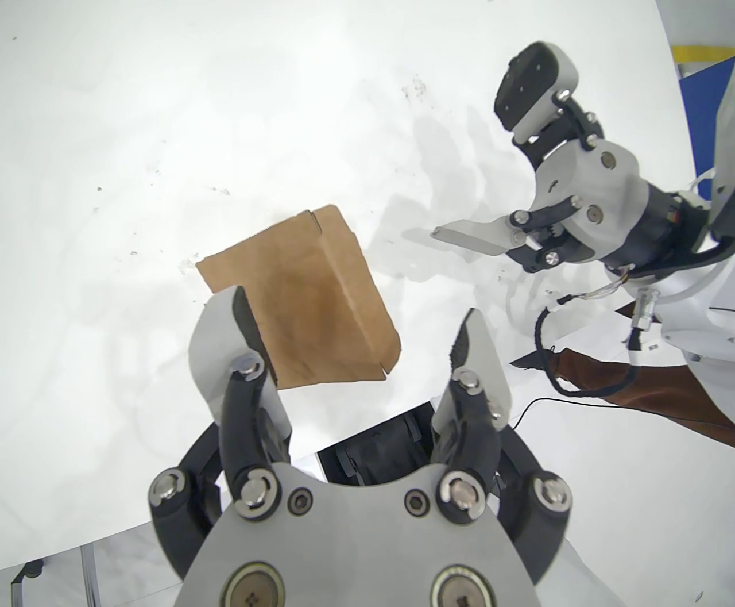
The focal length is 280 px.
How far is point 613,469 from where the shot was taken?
1.40 meters

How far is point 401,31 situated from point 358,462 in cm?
78.0

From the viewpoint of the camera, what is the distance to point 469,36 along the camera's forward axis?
0.799 ft

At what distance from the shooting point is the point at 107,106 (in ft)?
0.61

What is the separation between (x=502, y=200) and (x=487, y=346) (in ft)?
0.75

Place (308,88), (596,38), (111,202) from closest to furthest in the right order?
1. (111,202)
2. (308,88)
3. (596,38)

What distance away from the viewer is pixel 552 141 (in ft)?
0.59

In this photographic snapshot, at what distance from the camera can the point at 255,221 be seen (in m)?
0.22

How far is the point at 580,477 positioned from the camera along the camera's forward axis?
1.34m

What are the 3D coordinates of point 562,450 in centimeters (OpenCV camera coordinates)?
(100.0, 68.5, 128.3)

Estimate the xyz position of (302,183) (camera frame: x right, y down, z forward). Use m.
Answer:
(-0.045, -0.105, 0.226)

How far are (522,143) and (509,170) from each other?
0.08m

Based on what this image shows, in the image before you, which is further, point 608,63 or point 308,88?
point 608,63

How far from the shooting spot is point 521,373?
111.8cm

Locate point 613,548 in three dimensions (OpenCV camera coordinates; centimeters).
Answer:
(162.8, 151.3, 152.7)

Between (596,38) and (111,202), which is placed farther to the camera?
(596,38)

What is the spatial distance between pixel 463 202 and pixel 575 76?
120 millimetres

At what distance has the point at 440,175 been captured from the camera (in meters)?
0.25

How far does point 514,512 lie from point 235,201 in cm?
24.5

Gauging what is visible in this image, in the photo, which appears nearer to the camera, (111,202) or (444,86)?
(111,202)

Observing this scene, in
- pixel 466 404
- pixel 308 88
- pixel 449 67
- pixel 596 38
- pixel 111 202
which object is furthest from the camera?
pixel 596 38

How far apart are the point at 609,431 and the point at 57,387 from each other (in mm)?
2013

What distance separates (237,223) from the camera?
21.9 cm
